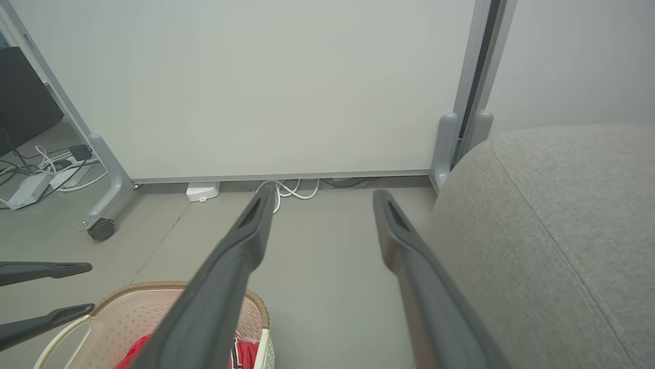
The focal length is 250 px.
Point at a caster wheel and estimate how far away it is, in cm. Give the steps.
Location: (103, 228)
Edges: (93, 238), (112, 221)
Size in the image = √((112 − 93)² + (238 − 221)²) = 25 px
Physical size ≈ 6.7 cm
Depth = focal length × physical size / size in the image = 250 × 6.7 / 25 = 67.0 cm
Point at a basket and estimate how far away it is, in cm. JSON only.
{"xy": [126, 316], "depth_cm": 40.7}
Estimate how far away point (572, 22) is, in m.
0.44
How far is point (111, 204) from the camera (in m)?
0.72
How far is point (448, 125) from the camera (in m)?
0.59
